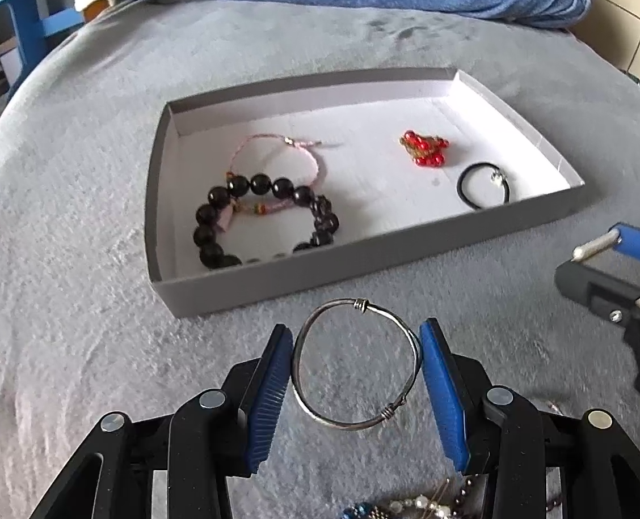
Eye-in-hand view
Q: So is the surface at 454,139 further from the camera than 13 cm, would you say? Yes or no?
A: yes
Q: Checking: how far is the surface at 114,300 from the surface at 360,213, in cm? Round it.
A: 17
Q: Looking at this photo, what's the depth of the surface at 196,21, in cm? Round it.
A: 52
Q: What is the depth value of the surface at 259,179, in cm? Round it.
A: 22
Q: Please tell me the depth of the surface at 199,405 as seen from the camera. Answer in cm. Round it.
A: 8
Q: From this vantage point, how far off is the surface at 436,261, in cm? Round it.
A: 21
